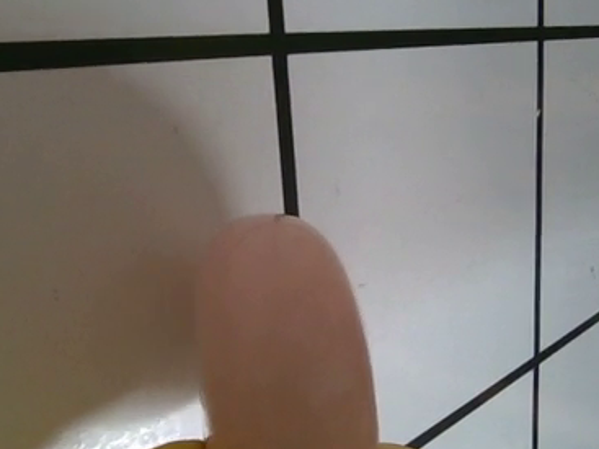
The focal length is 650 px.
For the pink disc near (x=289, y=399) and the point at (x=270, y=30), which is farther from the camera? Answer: The point at (x=270, y=30).
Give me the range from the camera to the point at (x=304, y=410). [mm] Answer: 68mm.
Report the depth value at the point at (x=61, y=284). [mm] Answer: 96mm.
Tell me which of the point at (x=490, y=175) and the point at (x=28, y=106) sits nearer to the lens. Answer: The point at (x=28, y=106).
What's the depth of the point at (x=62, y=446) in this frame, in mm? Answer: 98mm.
